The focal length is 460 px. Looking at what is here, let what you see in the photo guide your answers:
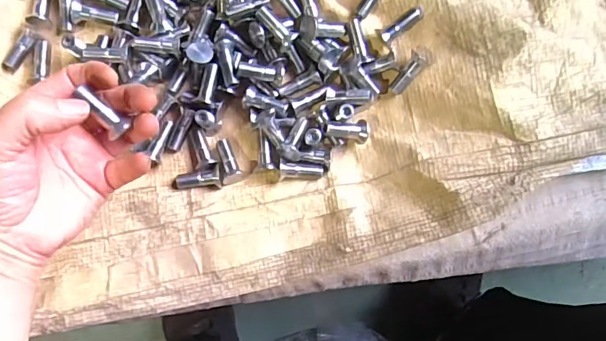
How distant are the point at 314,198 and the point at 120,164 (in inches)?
5.87

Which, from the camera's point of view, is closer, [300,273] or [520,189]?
[520,189]

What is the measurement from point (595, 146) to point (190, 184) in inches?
11.75

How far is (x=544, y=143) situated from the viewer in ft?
1.06

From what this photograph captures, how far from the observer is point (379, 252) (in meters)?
0.34

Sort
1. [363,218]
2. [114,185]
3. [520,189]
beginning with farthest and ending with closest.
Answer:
[363,218]
[520,189]
[114,185]

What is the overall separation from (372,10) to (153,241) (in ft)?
0.82

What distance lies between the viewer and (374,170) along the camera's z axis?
36.4 cm

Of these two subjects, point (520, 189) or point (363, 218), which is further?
point (363, 218)

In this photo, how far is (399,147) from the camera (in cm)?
35.8

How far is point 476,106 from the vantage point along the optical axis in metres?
0.34

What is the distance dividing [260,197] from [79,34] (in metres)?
0.20

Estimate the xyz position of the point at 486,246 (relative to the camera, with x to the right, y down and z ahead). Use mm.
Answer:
(151, 62, 379)

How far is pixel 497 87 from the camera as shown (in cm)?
33.6

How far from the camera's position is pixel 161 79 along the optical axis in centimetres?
37.2

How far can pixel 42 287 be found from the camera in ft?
1.12

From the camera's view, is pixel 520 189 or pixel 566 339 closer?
pixel 520 189

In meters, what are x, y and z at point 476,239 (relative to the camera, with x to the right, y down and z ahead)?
(0.142, 0.056, 0.378)

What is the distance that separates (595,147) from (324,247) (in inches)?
8.10

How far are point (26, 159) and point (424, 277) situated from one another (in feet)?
1.02

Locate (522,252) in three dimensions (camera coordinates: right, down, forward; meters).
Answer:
(0.185, 0.068, 0.389)

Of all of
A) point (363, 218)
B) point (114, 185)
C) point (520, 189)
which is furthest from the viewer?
point (363, 218)

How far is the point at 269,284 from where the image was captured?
35.4cm
